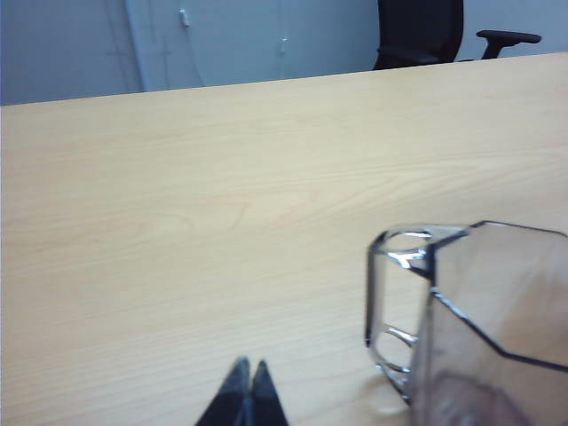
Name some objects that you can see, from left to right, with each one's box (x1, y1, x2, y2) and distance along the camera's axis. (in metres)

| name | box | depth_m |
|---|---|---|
| clear plastic pitcher | [365, 221, 568, 426] | 0.132 |
| black office chair | [374, 0, 541, 69] | 1.589 |

